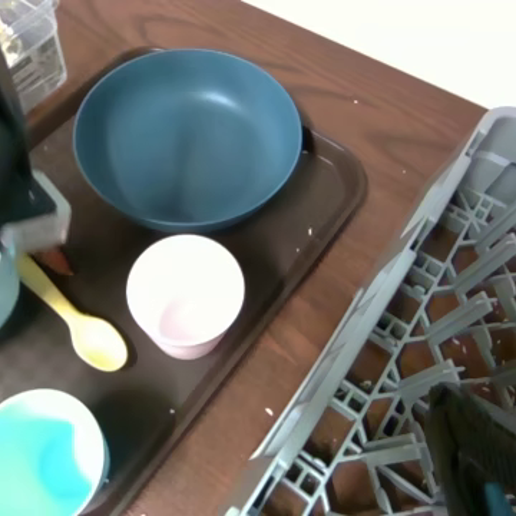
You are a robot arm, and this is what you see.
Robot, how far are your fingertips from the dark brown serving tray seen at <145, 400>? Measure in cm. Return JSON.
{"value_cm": 27.0}
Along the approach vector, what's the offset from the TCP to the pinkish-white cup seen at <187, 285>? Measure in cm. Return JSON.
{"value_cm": 23.6}
